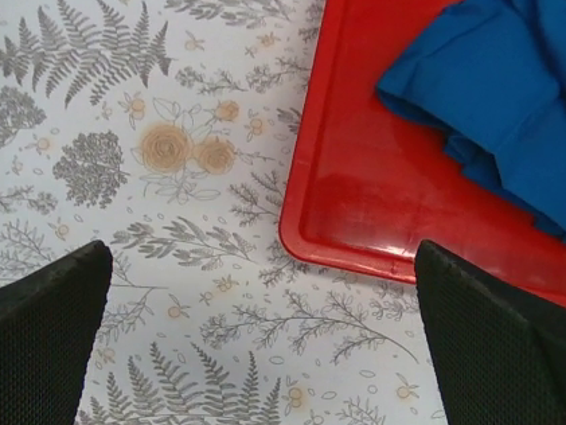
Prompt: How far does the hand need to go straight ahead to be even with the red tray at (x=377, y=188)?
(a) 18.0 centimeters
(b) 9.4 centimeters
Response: a

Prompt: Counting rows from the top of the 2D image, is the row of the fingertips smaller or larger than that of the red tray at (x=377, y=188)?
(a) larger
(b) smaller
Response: a

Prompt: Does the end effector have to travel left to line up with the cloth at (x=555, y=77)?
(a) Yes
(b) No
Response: b

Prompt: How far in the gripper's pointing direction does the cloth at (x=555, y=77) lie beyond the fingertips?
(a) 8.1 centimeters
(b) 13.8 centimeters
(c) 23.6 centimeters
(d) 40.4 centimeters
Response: c

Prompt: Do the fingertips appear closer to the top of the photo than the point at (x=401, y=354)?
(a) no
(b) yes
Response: b

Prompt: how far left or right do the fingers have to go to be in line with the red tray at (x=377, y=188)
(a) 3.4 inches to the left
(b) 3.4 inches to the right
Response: b

